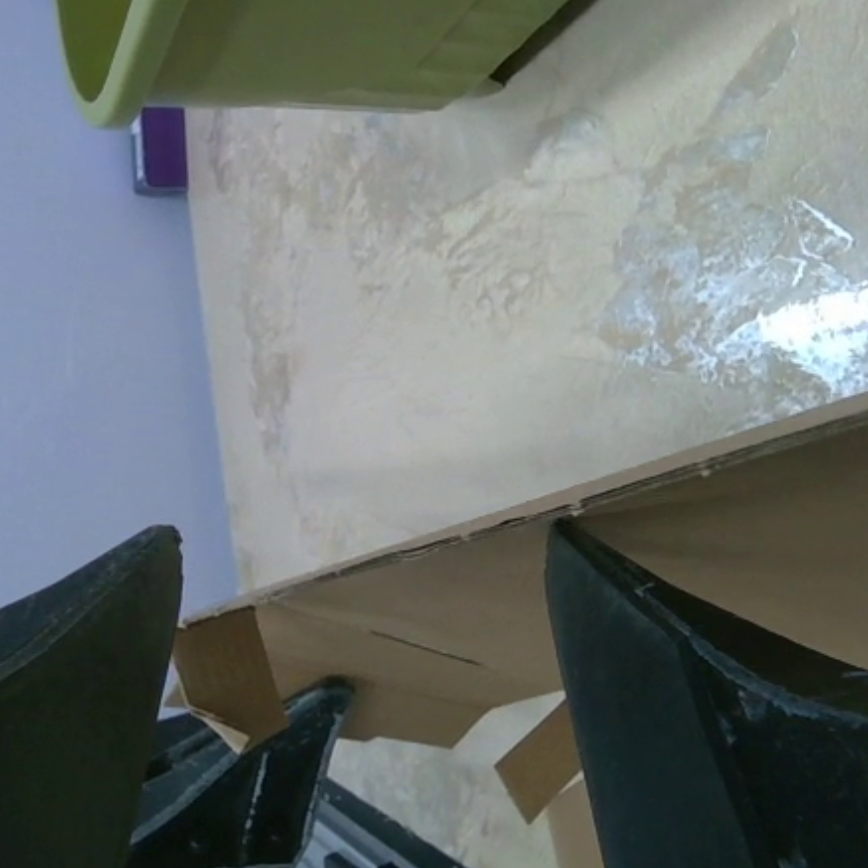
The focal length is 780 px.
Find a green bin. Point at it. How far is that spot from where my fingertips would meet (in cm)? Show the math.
Where the fingertips would meet: pixel (359, 543), depth ≈ 14.9 cm
Green bin: pixel (358, 34), depth ≈ 25.5 cm
Ahead = object depth − fingertip depth = 25.5 − 14.9 = 10.6 cm
Right of the fingertips ≈ -0.2 cm
Down from the fingertips ≈ -15.4 cm
Straight-line distance = √(ahead² + right² + down²) = √(10.6² + (-0.2)² + (-15.4)²) = 18.7 cm
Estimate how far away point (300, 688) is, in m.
0.27
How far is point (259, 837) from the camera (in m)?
0.28
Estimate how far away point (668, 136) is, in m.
0.26
